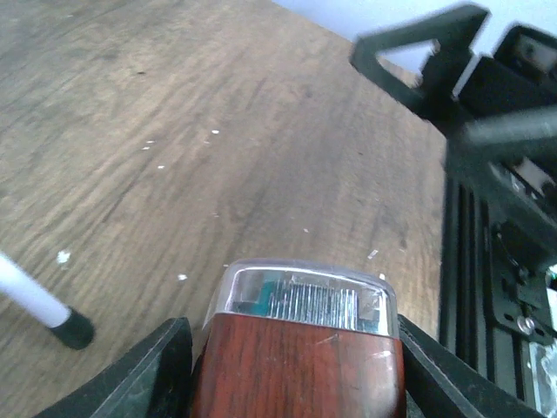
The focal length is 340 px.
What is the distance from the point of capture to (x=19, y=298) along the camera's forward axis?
0.18 m

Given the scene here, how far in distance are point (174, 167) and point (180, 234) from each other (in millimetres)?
68

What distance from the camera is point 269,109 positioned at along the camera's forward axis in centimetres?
38.6

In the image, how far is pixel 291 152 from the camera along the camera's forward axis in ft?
1.19

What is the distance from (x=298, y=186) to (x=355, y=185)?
67mm

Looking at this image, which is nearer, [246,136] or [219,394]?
[219,394]

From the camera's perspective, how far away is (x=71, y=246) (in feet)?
0.82

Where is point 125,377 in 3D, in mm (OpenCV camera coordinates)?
(-28, 29, 60)

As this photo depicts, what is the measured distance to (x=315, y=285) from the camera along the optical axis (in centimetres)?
7.7

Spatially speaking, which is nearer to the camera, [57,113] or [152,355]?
[152,355]

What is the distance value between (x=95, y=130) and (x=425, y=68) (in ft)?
0.90

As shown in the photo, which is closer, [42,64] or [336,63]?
[42,64]

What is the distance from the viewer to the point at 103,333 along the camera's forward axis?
0.23m

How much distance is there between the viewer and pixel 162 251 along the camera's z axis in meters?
0.27

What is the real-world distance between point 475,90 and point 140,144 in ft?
0.89

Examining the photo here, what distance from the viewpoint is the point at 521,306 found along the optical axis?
33.5 cm

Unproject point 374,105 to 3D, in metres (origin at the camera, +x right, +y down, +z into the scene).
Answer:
(0.123, -0.141, 0.451)
